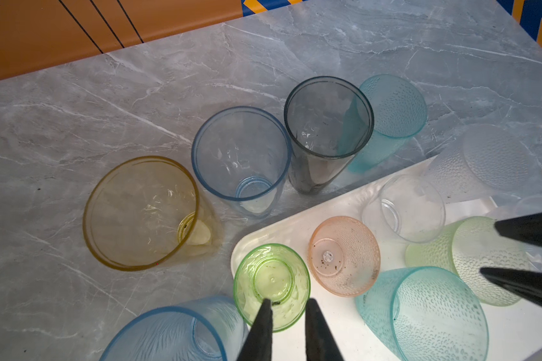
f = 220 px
- What would it take, sideways and vertically, for the arm to point at the tall teal tumbler at 439,340? [meters] Return JSON. Positive means right and down.
- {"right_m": 0.144, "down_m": 0.124}
- How much more forward travel do the fingers need to be level with the tall teal tumbler at 439,340? [meters] Return JSON.
- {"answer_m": 0.059}
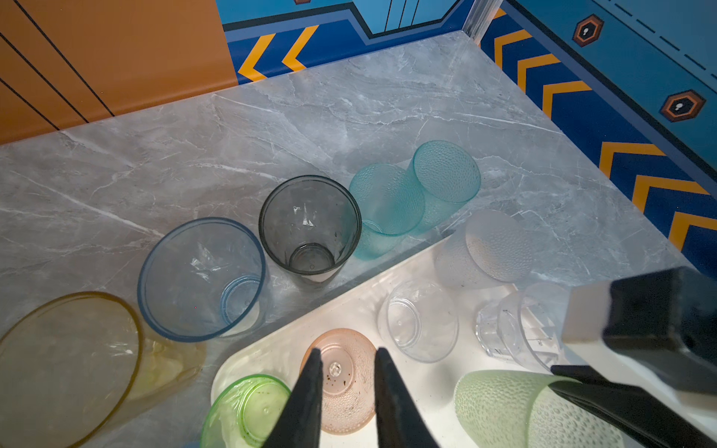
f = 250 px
- What would it take, sideways and vertically, for the arm to point at the frosted tumbler at 444,168? [meters] Return JSON. Count right and down as positive.
- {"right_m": 0.109, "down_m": -0.009}
- How much more forward travel do the fingers need to be level with the tray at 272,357? [meters] Return JSON.
- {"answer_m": 0.127}
